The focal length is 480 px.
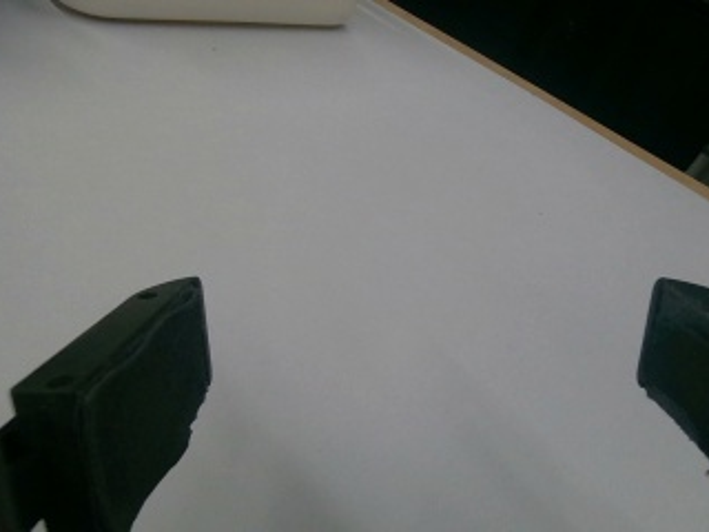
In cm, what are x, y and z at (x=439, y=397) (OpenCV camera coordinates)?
(3.0, 4.7, 16.8)

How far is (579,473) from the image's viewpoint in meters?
0.159

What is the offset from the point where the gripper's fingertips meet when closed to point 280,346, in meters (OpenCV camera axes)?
(-0.041, 0.020, 0.058)

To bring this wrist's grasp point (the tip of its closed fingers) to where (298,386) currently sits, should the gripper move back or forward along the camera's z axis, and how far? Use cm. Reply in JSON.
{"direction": "forward", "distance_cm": 4.7}

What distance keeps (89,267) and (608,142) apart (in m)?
0.400

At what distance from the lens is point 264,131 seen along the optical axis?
273 mm

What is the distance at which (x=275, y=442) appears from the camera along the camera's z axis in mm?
144

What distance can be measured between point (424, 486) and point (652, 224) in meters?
0.259

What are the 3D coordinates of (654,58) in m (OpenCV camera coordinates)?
(0.862, -0.595, 1.325)

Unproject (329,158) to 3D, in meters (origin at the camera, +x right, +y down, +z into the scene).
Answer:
(-0.014, -0.060, 0.269)

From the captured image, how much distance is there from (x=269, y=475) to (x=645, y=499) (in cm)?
12.6

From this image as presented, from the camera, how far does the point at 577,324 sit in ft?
0.708

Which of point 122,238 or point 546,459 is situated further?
point 122,238

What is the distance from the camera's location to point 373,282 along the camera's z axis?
0.670 ft

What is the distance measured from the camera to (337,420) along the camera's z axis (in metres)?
0.153

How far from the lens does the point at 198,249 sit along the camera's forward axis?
0.194m

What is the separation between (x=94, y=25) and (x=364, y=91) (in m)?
0.179

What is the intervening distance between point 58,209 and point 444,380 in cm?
16.1

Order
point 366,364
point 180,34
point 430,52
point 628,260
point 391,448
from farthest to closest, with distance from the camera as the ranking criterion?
1. point 430,52
2. point 180,34
3. point 628,260
4. point 366,364
5. point 391,448

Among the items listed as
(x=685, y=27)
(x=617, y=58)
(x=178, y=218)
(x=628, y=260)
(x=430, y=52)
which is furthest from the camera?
(x=617, y=58)

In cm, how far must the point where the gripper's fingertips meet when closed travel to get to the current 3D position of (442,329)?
8.6

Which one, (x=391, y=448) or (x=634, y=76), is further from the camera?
(x=634, y=76)

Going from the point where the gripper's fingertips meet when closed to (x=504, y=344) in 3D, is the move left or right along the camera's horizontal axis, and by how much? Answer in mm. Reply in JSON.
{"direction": "right", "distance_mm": 47}

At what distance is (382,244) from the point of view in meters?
0.224

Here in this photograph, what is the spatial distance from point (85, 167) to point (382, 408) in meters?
0.164

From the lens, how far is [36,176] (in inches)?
7.97

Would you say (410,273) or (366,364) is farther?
(410,273)
